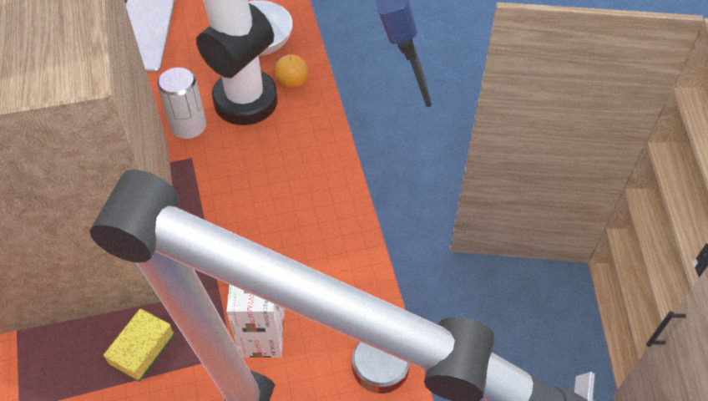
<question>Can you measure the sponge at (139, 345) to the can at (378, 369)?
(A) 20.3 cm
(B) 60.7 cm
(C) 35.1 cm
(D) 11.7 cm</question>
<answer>C</answer>
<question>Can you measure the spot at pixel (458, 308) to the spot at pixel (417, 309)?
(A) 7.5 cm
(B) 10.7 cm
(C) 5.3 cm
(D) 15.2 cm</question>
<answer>B</answer>
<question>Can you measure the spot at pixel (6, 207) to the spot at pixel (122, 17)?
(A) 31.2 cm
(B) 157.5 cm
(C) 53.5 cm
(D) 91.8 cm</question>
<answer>A</answer>
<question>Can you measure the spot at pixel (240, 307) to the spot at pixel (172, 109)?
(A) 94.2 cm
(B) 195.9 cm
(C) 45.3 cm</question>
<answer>C</answer>
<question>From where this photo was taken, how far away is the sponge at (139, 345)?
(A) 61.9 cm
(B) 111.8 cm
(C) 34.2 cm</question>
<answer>B</answer>
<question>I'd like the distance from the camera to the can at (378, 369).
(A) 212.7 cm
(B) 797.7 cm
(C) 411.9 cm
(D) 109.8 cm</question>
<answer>D</answer>
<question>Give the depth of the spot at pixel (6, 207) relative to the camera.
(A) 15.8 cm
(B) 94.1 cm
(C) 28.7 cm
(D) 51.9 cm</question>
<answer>B</answer>
